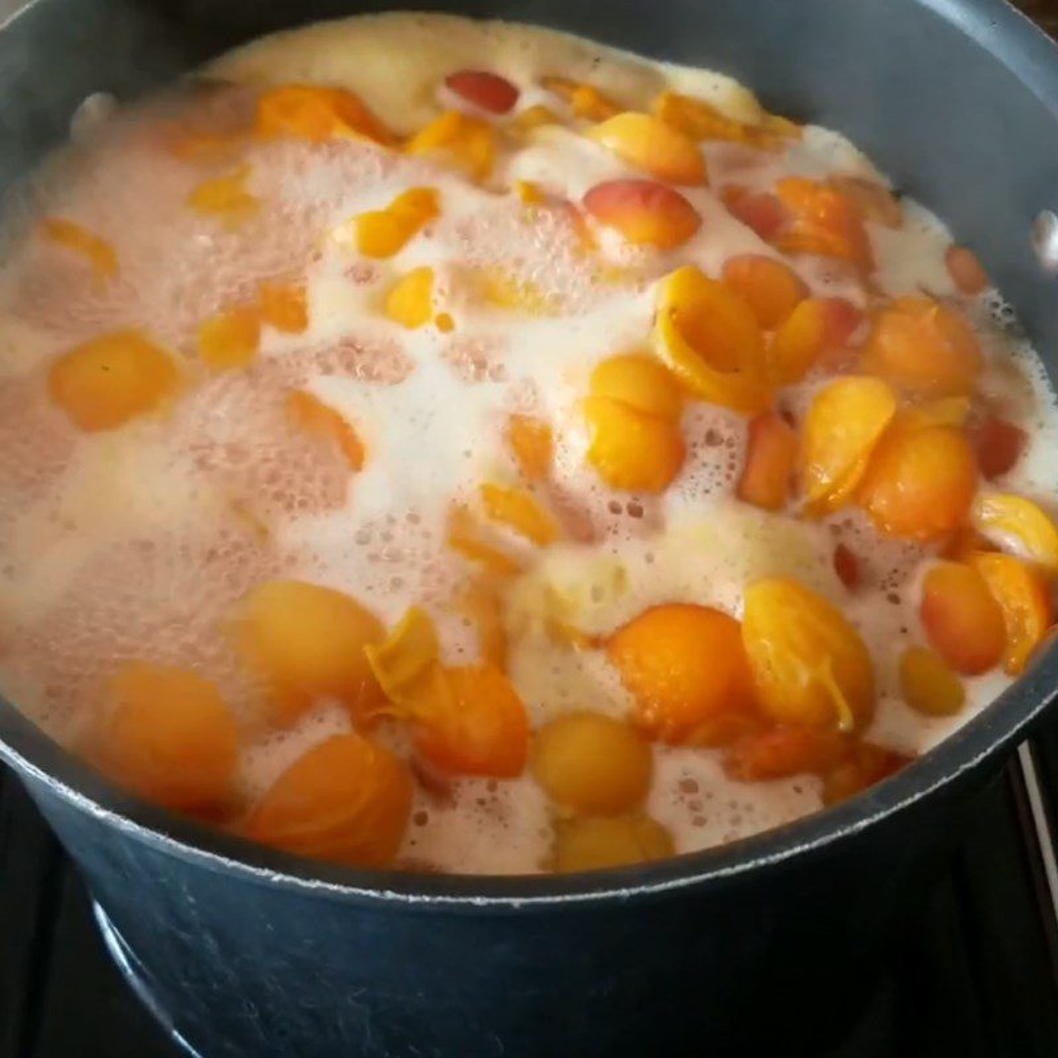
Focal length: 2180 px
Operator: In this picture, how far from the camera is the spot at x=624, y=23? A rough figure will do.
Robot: 667 millimeters
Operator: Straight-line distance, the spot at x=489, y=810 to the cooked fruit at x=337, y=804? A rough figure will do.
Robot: 40 millimeters
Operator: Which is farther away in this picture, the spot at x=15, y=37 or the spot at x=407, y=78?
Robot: The spot at x=407, y=78
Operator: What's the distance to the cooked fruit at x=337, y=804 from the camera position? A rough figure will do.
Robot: 497 millimeters
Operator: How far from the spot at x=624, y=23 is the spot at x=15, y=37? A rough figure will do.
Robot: 192 millimeters
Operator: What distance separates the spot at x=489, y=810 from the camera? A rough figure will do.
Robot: 518 millimeters
